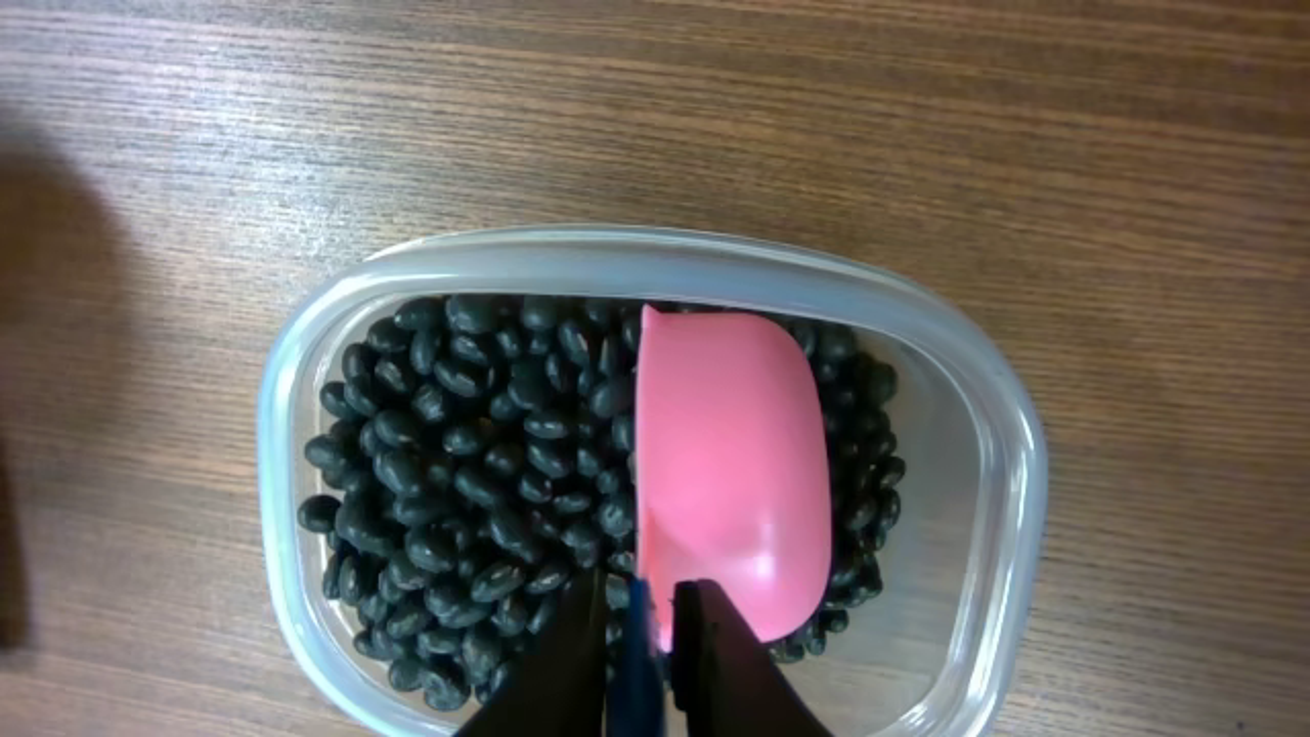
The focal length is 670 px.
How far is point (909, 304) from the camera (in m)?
0.119
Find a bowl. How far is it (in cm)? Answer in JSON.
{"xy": [907, 676], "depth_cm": 21.2}
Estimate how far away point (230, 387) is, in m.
0.222
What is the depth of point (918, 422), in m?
0.194
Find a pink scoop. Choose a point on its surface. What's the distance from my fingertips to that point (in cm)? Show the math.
Where the fingertips would meet: at (646, 611), depth: about 9.5 cm
Pink scoop: at (733, 508), depth: about 12.5 cm
Forward = object depth - fingertip depth = 12.5 - 9.5 = 3.0 cm
Right of the fingertips: about 1.6 cm
Down from the fingertips: about -0.8 cm
Total distance = sqrt(forward^2 + right^2 + down^2) = sqrt(3.0^2 + 1.6^2 + (-0.8)^2) = 3.5 cm
